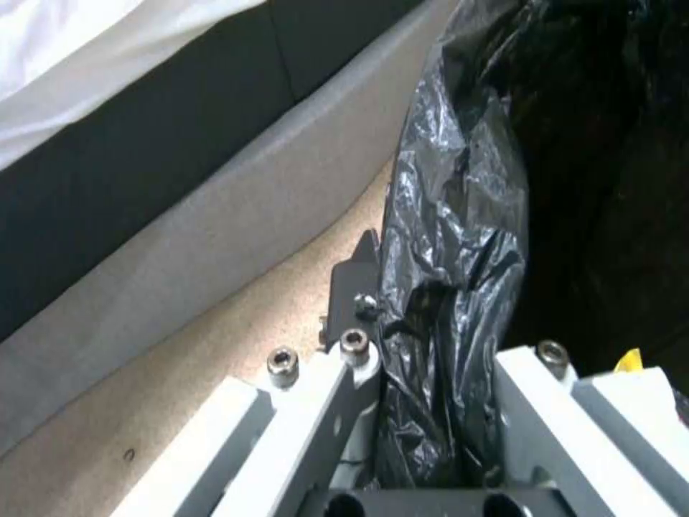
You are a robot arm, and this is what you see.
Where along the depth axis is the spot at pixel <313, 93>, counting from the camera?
22.5 in.
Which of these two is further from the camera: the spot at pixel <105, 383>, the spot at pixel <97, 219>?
The spot at pixel <105, 383>.
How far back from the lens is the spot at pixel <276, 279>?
24.0 in.
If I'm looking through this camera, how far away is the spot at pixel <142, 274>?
19.8 in.
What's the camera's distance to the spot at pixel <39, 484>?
18.9 in.
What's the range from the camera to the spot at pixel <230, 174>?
20.2 in.
